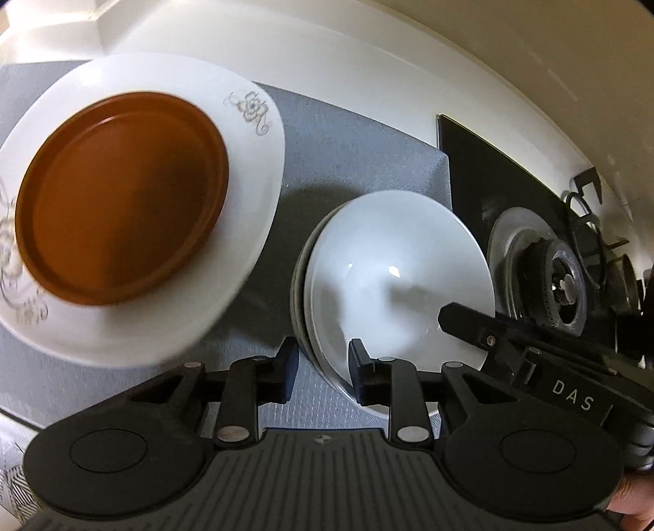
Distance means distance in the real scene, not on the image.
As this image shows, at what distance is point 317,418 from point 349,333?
0.068m

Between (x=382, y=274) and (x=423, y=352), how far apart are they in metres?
0.054

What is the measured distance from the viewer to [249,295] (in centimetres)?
18.4

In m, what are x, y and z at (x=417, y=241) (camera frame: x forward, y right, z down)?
(0.167, 0.052, -0.018)

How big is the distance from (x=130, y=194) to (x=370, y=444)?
0.187m

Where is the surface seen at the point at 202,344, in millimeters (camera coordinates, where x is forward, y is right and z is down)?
(169, -73, 43)

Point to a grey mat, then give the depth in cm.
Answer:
[351, 155], 23.1 cm

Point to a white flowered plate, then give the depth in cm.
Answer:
(261, 163), 17.2 cm

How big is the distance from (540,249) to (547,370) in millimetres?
218

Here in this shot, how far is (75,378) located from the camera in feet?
0.437

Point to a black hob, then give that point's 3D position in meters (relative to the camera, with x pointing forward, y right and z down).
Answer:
[490,171], at (0.305, 0.191, -0.117)

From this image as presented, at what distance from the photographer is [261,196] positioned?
166 mm

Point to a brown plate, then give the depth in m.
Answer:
(122, 200), 0.157 m

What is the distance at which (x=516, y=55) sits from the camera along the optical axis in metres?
0.257

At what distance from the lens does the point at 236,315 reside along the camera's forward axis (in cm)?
17.9

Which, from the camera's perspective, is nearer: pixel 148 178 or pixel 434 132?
pixel 148 178

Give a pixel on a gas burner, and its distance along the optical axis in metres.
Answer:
[564, 282], 0.250 metres

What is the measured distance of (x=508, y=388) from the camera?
0.241 feet

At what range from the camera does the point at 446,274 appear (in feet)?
0.565

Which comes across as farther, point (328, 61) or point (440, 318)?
point (328, 61)

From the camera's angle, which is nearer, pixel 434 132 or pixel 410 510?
pixel 410 510

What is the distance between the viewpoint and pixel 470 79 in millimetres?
307
